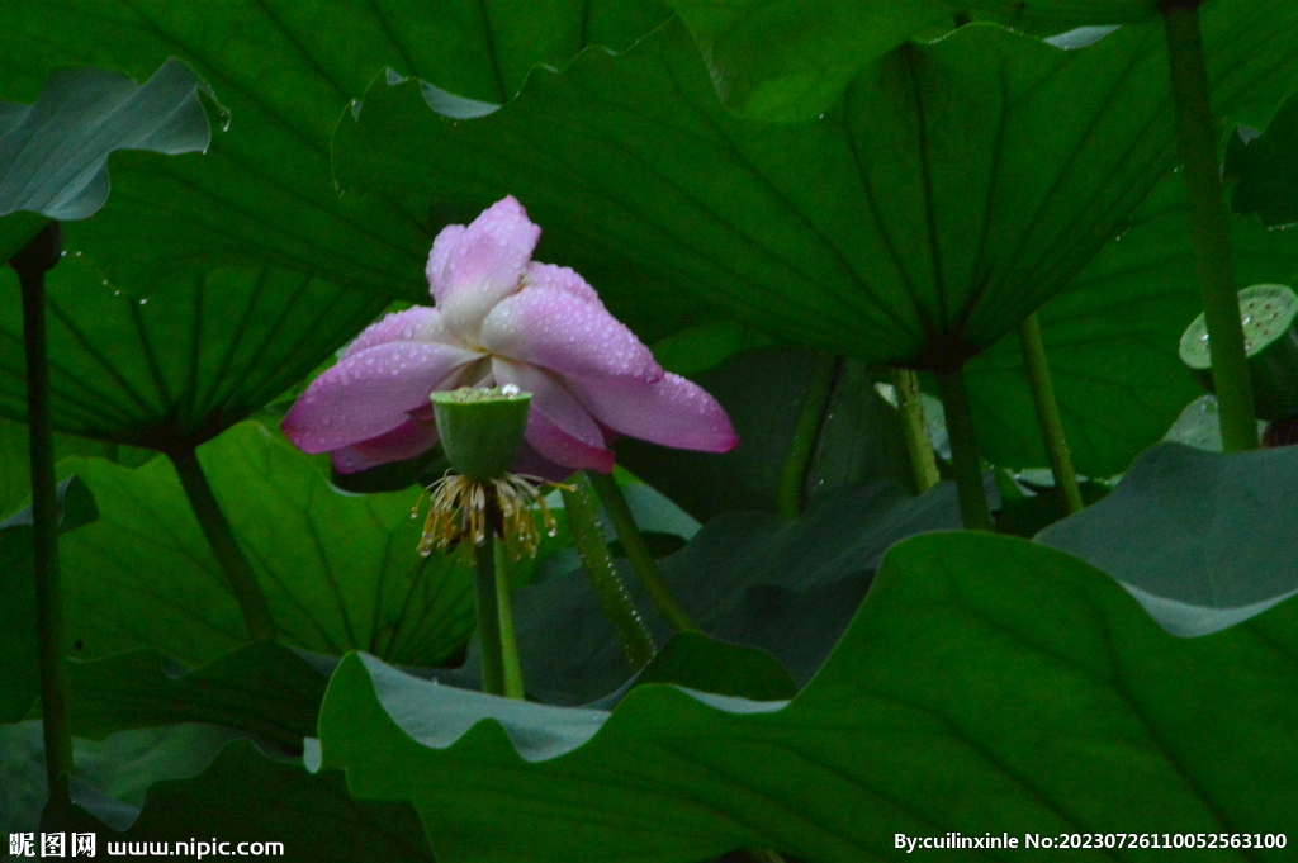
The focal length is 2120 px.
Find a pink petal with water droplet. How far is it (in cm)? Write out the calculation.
Pixel: (369, 393)
Edge pixels: (285, 435), (470, 352)
Span in the image = √((470 − 285)² + (435 − 352)²) = 203 px
Actual span ≈ 8.2 cm
Distance = focal length × actual span ÷ span in the image = 2120 × 8.2 ÷ 203 = 85.6 cm
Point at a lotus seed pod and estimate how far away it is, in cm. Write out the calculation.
Pixel: (482, 428)
Edge pixels: (475, 480), (486, 388)
Span in the image = √((486 − 475)² + (480 − 388)²) = 93 px
Actual span ≈ 3.4 cm
Distance = focal length × actual span ÷ span in the image = 2120 × 3.4 ÷ 93 = 77.5 cm
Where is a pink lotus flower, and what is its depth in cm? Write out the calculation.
Pixel: (501, 349)
Edge pixels: (314, 380), (715, 399)
Span in the image = √((715 − 314)² + (399 − 380)²) = 401 px
Actual span ≈ 16.3 cm
Distance = focal length × actual span ÷ span in the image = 2120 × 16.3 ÷ 401 = 86.2 cm
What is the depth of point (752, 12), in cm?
86.5
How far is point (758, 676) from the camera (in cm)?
93.5
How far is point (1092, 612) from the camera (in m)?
0.68
